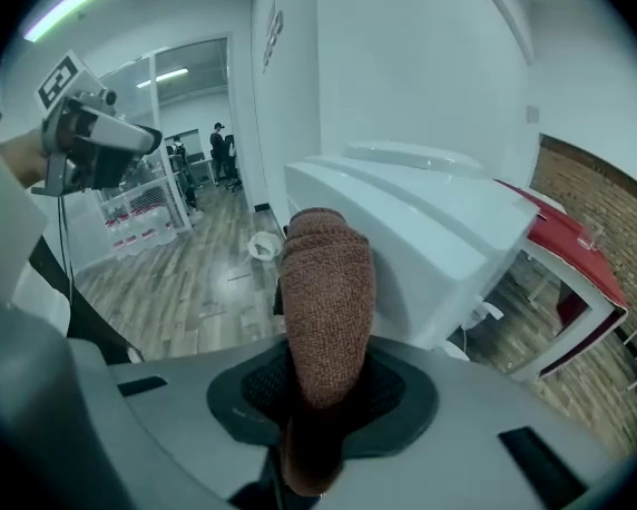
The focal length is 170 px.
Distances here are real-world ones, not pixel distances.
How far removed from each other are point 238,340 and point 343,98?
1156 mm

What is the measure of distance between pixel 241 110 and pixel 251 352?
238.6 centimetres

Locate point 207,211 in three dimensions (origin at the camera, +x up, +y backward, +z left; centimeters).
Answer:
(73.6, -251.6, 188.5)

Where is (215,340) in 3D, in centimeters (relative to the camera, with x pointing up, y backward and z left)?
(-50.1, -84.4, 60.6)

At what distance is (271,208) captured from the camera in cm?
215.1

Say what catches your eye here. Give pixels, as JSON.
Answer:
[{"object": "wall sign", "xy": [272, 26]}]

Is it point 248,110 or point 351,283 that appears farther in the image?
point 248,110

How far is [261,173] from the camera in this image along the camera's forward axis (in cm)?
201.2

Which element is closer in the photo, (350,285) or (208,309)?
(350,285)

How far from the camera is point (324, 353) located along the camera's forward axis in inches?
2.41

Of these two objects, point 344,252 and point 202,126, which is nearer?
point 344,252

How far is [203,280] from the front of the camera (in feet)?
4.058

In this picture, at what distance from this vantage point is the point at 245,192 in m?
2.167

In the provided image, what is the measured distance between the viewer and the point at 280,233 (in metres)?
1.790

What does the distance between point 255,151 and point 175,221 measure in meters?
1.456

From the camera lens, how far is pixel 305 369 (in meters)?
0.062

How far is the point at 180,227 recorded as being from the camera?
197.2 cm

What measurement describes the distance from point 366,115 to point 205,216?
8.969 feet
